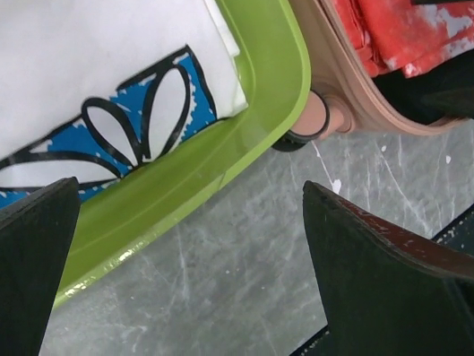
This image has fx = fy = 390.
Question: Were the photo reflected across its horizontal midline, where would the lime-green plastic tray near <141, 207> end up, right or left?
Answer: left

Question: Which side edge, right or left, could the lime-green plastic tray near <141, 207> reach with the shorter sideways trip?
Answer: left

